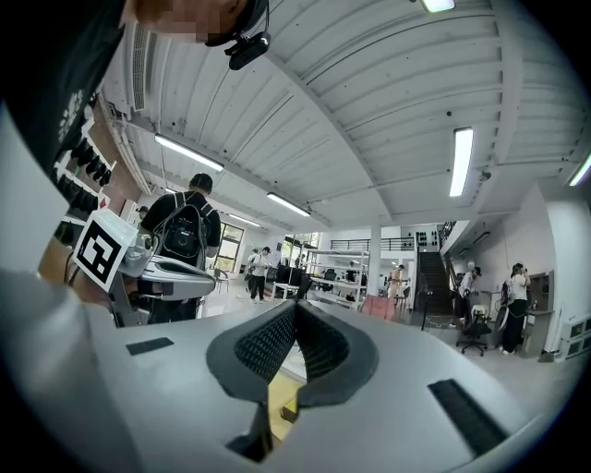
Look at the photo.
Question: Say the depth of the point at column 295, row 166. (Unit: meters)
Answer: 2.37 m

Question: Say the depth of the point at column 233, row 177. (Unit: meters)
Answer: 3.05 m

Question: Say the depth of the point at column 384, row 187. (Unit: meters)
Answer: 2.34 m

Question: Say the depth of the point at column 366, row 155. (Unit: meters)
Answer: 1.77 m

